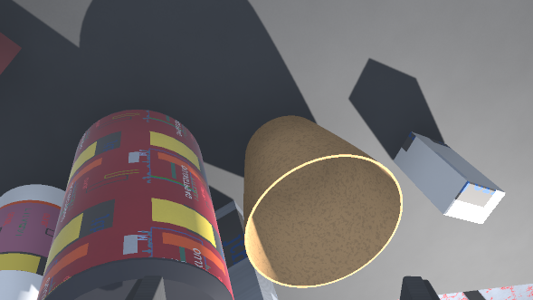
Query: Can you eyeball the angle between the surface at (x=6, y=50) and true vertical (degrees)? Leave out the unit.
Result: 0
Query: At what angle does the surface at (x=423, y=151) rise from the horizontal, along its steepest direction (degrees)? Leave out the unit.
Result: 90
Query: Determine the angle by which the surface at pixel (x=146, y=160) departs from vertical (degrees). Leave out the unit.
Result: 0
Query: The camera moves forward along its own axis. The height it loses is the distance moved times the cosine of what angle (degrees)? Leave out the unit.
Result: 32
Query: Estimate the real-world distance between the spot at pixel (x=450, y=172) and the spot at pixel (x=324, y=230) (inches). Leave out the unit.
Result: 3.1
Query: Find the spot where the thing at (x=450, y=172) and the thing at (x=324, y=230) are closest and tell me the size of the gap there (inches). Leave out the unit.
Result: 1.5
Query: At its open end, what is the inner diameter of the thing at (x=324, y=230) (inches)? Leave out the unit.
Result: 3.1
